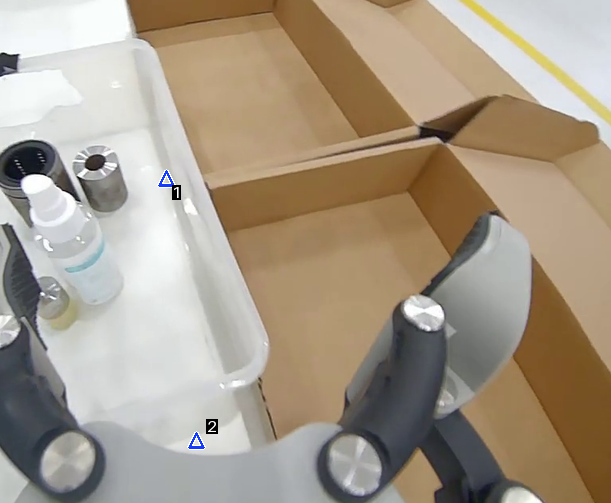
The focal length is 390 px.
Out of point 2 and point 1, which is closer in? point 2
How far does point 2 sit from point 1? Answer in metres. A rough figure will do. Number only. 0.23
